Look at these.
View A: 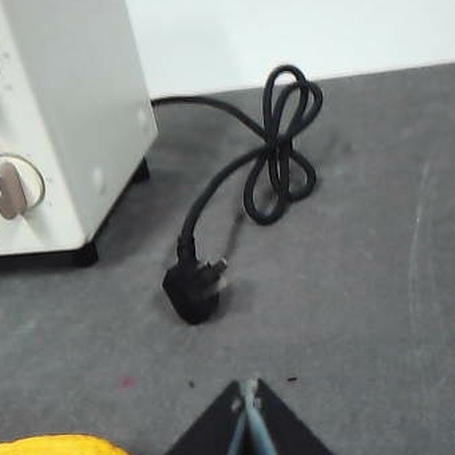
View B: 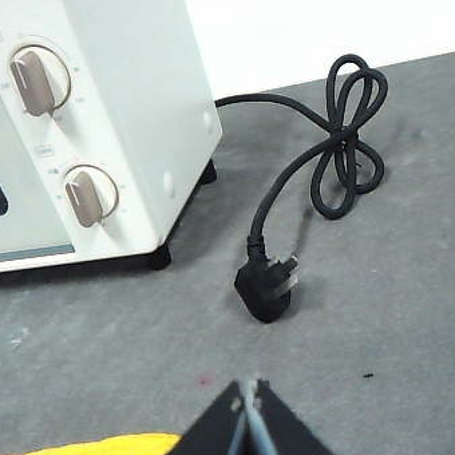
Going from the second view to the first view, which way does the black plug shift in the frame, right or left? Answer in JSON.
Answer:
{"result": "left"}
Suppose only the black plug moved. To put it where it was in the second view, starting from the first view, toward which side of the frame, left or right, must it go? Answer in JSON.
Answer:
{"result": "right"}
